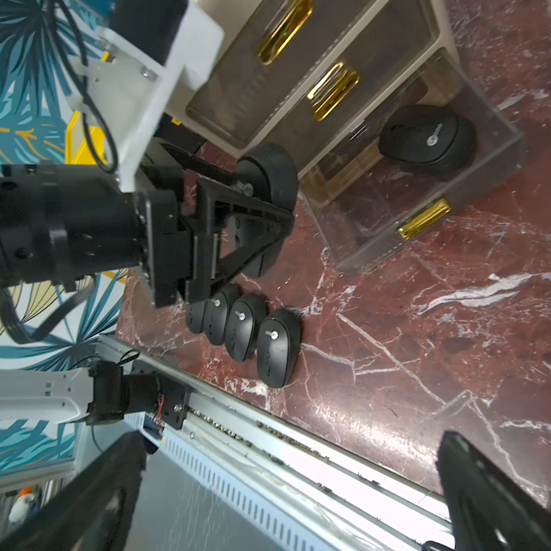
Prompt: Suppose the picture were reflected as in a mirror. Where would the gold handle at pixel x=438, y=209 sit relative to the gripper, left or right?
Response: left

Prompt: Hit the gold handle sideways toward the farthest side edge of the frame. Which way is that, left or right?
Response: left

